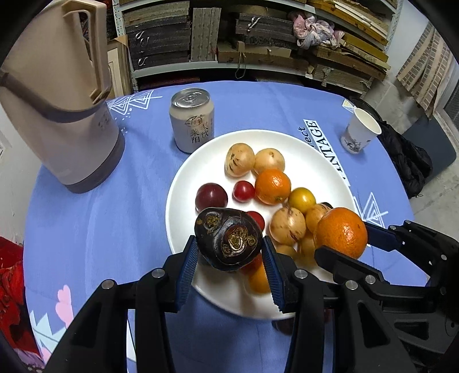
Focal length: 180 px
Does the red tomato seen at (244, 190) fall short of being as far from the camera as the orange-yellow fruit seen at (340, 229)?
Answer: no
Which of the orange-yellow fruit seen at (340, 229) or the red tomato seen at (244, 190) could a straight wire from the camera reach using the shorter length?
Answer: the orange-yellow fruit
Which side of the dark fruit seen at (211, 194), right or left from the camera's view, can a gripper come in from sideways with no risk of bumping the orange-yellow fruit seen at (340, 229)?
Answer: left
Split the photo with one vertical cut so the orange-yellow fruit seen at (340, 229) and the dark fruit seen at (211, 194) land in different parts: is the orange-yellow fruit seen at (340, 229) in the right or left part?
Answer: right
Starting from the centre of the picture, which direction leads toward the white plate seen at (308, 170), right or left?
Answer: right
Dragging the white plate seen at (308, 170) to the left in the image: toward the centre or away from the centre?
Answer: toward the centre
